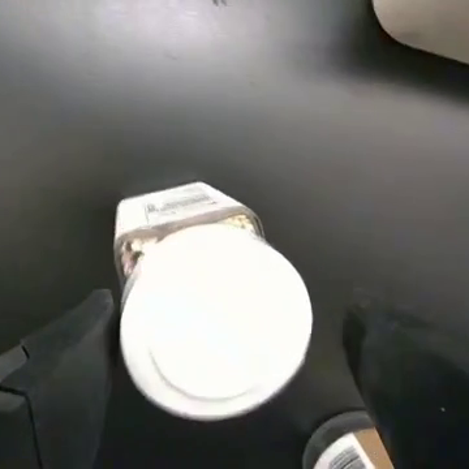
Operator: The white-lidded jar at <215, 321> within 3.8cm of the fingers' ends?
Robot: Yes.
